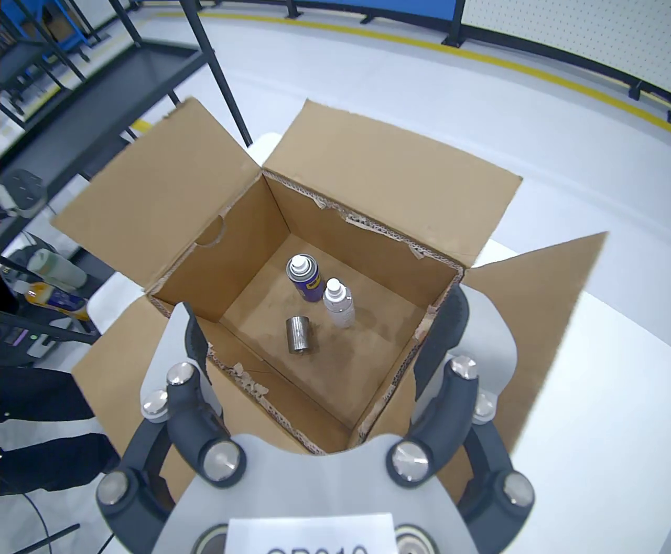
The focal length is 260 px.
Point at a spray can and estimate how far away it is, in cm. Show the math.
Pixel: (306, 281)
Endpoints: (294, 284), (319, 272)
Size in the image = √((319 - 294)² + (284 - 272)²) = 28 px
Real size ≈ 4.0 cm
Distance = focal length · real size / size in the image = 260 · 4.0 / 28 = 37.1 cm
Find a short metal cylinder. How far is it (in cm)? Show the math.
Pixel: (300, 335)
Endpoints: (297, 315), (300, 354)
Size in the image = √((300 - 297)² + (354 - 315)²) = 39 px
Real size ≈ 5.6 cm
Distance = focal length · real size / size in the image = 260 · 5.6 / 39 = 37.3 cm
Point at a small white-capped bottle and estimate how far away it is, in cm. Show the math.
Pixel: (338, 307)
Endpoints: (325, 305), (353, 300)
Size in the image = √((353 - 325)² + (305 - 300)²) = 28 px
Real size ≈ 3.5 cm
Distance = focal length · real size / size in the image = 260 · 3.5 / 28 = 32.5 cm
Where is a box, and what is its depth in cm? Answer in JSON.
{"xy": [240, 247], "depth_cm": 40.2}
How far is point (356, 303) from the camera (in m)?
0.42
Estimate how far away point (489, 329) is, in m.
0.08
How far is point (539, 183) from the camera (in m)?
1.15
